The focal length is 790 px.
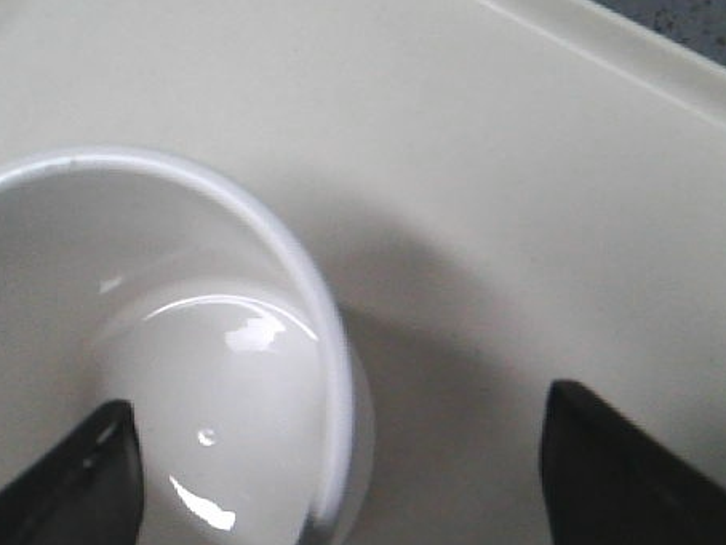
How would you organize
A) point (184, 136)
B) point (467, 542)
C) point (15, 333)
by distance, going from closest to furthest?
point (15, 333), point (467, 542), point (184, 136)

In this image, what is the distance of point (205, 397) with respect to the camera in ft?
0.701

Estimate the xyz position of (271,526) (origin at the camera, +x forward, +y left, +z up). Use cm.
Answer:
(20.4, 2.4, -6.5)

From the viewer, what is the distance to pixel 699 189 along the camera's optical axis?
0.213 meters

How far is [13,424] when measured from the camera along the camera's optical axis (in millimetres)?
186

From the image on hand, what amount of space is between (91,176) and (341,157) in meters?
0.093

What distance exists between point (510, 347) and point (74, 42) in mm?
163

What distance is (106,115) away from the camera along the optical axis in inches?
9.31

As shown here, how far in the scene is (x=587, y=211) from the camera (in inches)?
8.45

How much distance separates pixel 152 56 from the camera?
0.786 feet

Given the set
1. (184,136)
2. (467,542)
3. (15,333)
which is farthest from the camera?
(184,136)

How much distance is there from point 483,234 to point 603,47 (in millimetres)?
63

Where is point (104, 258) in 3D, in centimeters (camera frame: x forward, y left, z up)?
(18.2, 6.0, 0.3)

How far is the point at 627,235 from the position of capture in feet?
0.695

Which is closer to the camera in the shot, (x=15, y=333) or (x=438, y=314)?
(x=15, y=333)

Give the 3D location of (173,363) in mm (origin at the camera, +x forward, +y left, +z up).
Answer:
(217, 52, -25)

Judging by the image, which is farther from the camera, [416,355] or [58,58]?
[58,58]

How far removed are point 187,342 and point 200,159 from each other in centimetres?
5.4

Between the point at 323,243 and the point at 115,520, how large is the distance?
128 millimetres

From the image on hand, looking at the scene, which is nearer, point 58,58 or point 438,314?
point 438,314

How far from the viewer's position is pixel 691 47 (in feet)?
0.733

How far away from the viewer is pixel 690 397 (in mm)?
201

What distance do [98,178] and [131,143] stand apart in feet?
0.304
